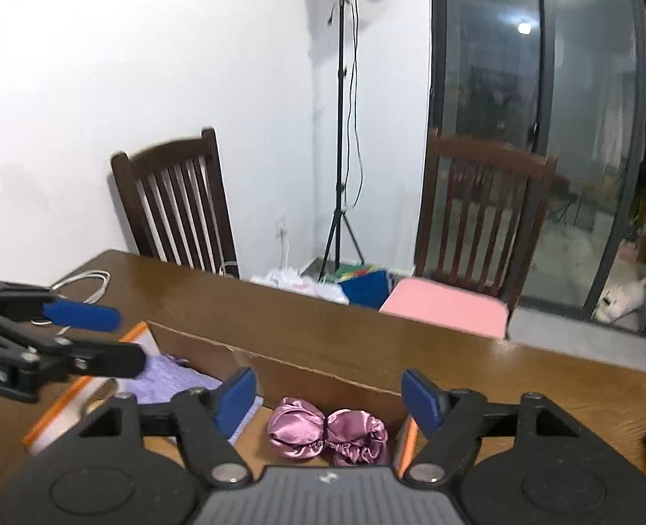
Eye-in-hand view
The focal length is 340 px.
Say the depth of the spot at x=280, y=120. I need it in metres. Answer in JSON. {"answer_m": 1.428}
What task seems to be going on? Packing or unpacking fabric items in a box.
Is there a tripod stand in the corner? Yes, a black one.
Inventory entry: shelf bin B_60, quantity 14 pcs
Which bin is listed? The listed bin is B_60.
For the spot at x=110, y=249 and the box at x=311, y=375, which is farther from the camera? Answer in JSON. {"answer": "spot at x=110, y=249"}
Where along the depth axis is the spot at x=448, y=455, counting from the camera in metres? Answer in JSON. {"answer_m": 0.057}
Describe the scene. A dark gripper with blue pads is over an open cardboard box on a brown wooden table, with another gripper at the left. The box holds a shiny purple-pink bunched fabric item and some pale purple cloth. Behind the table are two wooden chairs, a black tripod stand, white walls and a glass sliding door.
